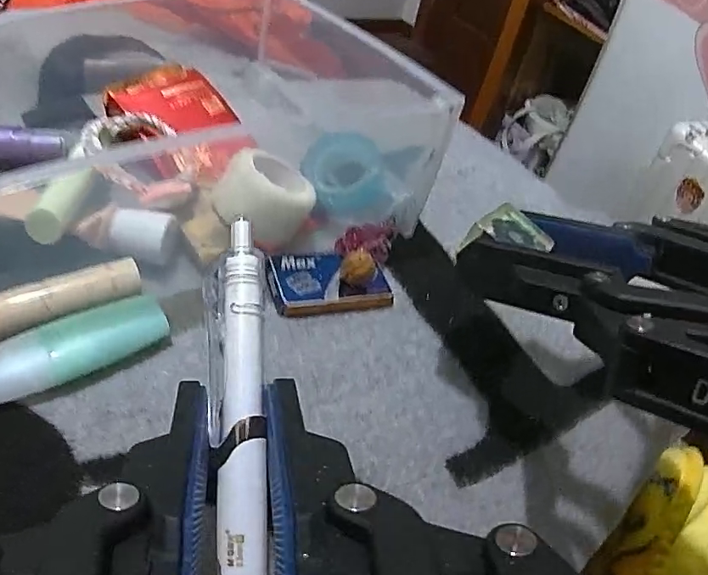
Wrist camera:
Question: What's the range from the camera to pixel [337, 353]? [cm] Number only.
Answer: 19.7

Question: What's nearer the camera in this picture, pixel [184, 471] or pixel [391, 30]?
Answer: pixel [184, 471]

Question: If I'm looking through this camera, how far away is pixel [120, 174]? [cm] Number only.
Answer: 13.9

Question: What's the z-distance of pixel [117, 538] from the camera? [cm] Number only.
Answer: 6.7

